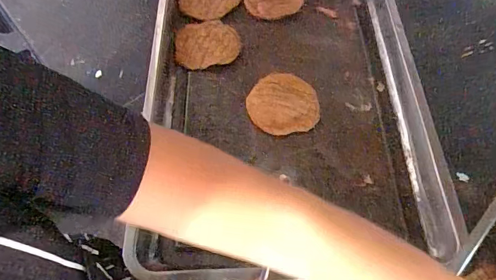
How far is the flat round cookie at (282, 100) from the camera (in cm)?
57.9
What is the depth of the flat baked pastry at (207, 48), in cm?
64.8
